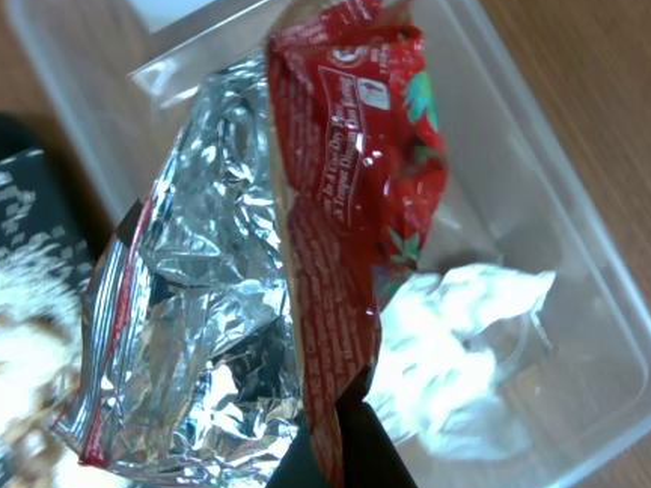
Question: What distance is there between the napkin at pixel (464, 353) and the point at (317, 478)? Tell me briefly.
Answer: Approximately 256 mm.

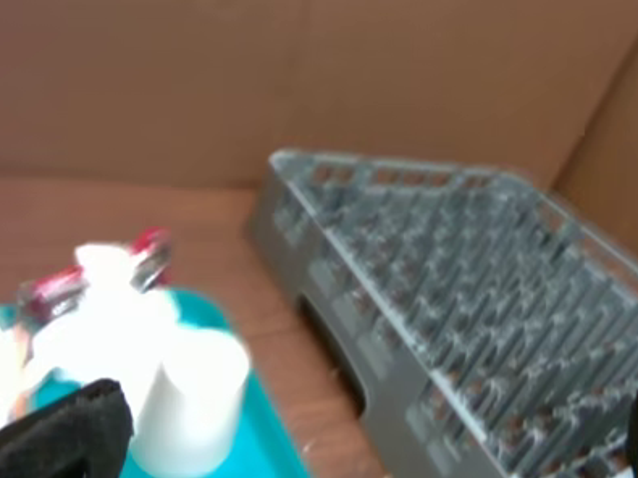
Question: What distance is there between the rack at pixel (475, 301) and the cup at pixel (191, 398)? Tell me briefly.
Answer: Approximately 419 mm.

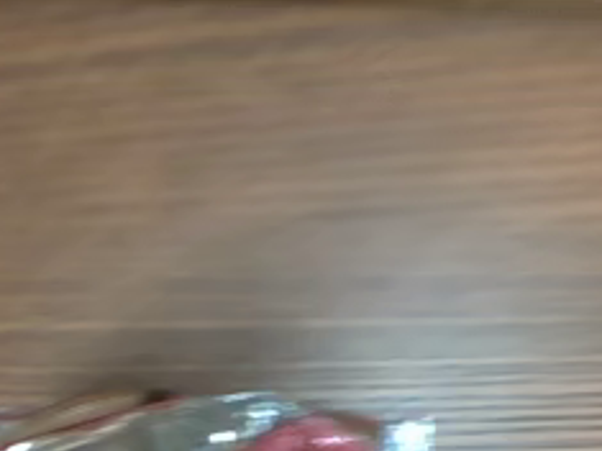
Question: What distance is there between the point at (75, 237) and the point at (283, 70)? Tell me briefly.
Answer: Approximately 93 mm.

